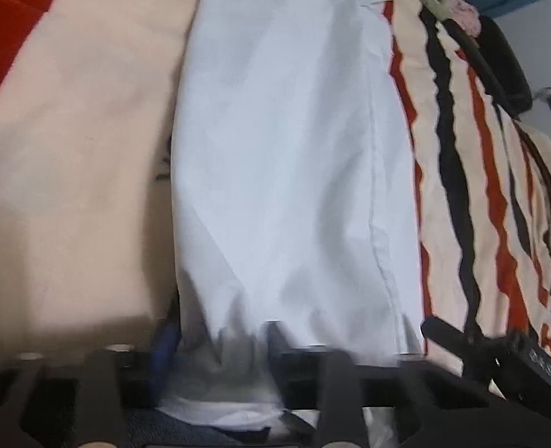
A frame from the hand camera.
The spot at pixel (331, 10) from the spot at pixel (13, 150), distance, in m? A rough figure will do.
0.31
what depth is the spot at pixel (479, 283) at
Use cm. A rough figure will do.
59
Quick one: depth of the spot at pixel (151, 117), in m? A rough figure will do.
0.21
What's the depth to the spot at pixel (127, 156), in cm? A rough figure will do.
20
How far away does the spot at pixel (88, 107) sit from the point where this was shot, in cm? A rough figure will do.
18
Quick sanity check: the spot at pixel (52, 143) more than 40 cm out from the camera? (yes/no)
no
